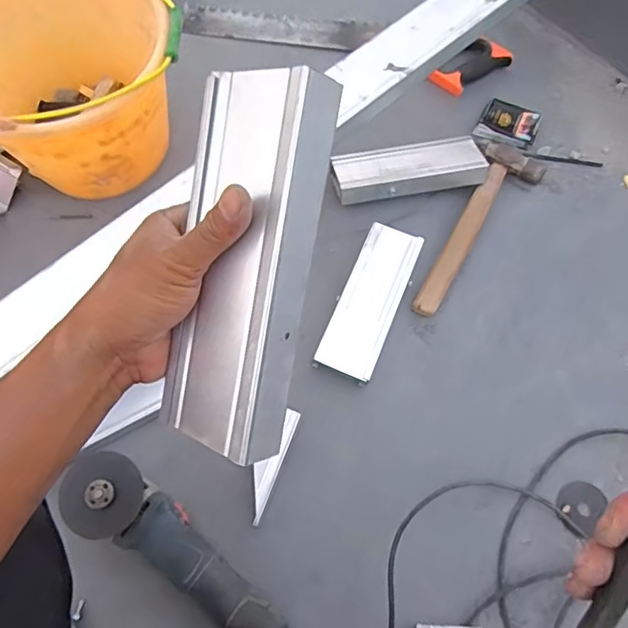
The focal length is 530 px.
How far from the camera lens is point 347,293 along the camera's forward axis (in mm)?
729

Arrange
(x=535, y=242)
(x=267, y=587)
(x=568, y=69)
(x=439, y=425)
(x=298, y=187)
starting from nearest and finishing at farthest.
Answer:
(x=298, y=187), (x=267, y=587), (x=439, y=425), (x=535, y=242), (x=568, y=69)

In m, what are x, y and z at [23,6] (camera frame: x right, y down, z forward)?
(-0.397, -0.421, 0.709)

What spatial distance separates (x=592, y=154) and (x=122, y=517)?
853mm

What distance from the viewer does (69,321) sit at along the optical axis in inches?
11.57

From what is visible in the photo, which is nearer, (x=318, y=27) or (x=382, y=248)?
(x=382, y=248)

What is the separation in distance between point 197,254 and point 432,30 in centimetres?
57.5

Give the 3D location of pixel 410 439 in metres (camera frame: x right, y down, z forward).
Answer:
(0.120, 0.157, 0.663)

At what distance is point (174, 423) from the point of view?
0.33 metres

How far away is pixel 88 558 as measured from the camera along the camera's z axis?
0.63 m

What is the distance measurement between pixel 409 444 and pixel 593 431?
0.25 m

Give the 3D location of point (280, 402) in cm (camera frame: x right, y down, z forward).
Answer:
(-2.0, 5.2, 31.0)

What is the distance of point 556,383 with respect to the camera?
2.368 ft

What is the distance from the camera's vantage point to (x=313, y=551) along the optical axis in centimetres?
62.7

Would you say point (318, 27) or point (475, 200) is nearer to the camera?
point (475, 200)

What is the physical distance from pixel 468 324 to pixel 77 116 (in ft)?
1.86

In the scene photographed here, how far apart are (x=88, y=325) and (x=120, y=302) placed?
21mm

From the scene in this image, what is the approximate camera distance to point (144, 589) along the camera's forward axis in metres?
0.64

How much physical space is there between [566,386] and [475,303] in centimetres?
16.3

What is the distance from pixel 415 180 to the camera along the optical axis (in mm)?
775

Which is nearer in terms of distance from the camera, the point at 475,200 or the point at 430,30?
the point at 430,30

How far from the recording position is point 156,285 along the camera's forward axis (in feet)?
0.96

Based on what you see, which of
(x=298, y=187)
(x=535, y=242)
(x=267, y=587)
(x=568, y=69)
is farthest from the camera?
(x=568, y=69)
